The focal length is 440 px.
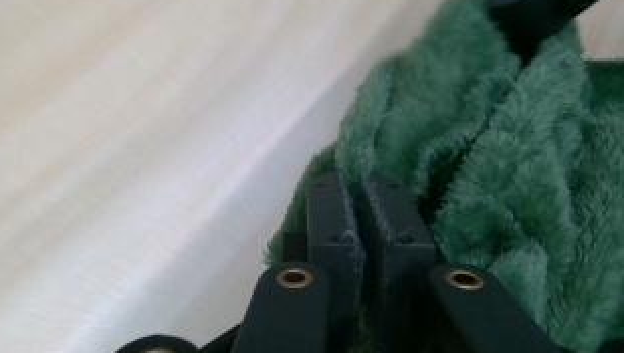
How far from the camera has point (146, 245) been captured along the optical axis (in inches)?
6.78

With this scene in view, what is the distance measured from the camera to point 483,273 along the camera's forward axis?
0.072m

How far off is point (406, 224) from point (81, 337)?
13.4 cm

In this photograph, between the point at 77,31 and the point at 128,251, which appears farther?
the point at 77,31

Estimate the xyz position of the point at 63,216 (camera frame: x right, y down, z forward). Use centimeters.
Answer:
(-9.9, 1.6, 17.4)

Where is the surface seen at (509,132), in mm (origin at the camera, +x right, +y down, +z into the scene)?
(44, -10, 98)

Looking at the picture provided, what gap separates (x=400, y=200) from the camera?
0.297ft

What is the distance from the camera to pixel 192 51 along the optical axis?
0.707 ft

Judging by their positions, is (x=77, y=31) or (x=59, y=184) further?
(x=77, y=31)

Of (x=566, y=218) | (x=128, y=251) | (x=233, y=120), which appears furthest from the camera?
(x=233, y=120)

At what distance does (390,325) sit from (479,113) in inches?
2.16

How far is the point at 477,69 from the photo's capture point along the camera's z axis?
4.31 inches

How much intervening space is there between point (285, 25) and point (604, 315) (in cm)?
18.9

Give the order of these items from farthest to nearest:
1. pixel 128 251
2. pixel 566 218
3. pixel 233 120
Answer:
pixel 233 120 > pixel 128 251 > pixel 566 218

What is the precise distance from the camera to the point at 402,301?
77 millimetres

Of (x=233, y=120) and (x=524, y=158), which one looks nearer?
(x=524, y=158)

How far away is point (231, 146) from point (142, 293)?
7.1 cm

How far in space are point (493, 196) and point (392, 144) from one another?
0.027m

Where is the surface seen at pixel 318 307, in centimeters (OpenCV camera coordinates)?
(0.1, 1.9, 6.4)

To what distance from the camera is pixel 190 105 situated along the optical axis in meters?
0.202

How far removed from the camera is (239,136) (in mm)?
197

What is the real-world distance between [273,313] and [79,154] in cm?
15.7

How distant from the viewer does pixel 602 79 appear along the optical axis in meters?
0.127
